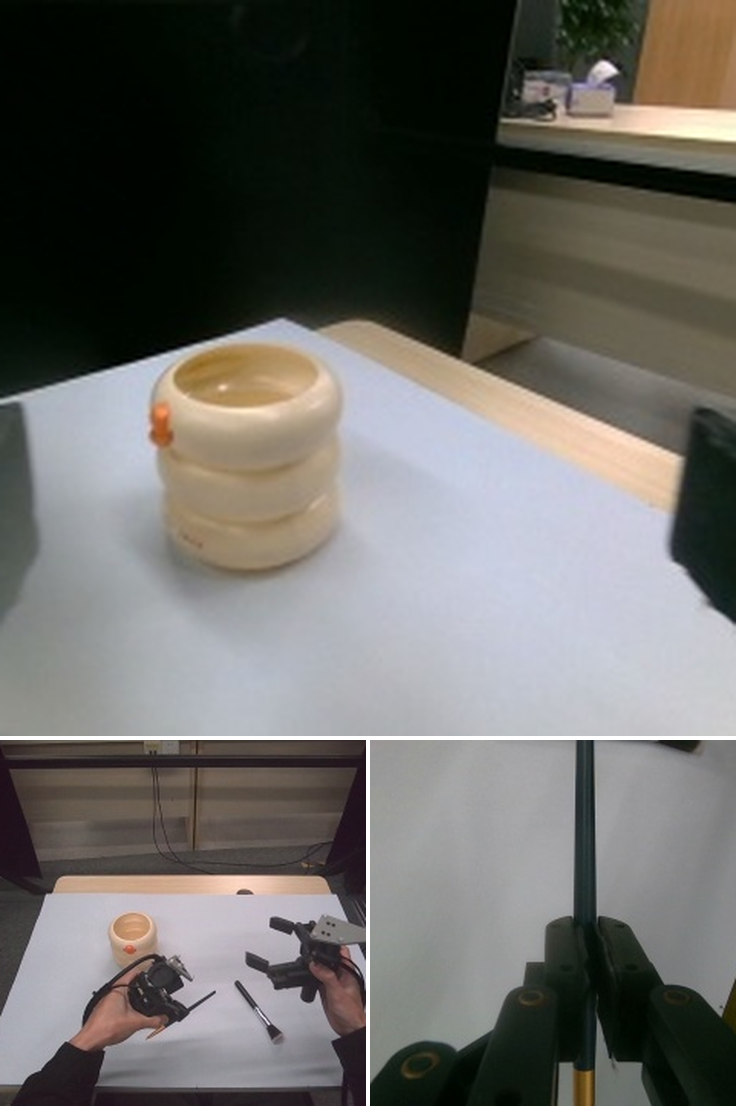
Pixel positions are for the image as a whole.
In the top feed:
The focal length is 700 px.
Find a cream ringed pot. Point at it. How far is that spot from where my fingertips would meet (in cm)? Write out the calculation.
Where the fingertips would meet: at (346, 424), depth ≈ 11.2 cm
Cream ringed pot: at (249, 448), depth ≈ 33.5 cm
Ahead = object depth - fingertip depth = 33.5 - 11.2 = 22.3 cm
Right of the fingertips ≈ -2.9 cm
Down from the fingertips ≈ 2.5 cm
Straight-line distance = sqrt(ahead^2 + right^2 + down^2) = sqrt(22.3^2 + (-2.9)^2 + 2.5^2) = 22.6 cm
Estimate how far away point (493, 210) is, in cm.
168.0
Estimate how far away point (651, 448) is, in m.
0.515
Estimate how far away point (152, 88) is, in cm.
89.7
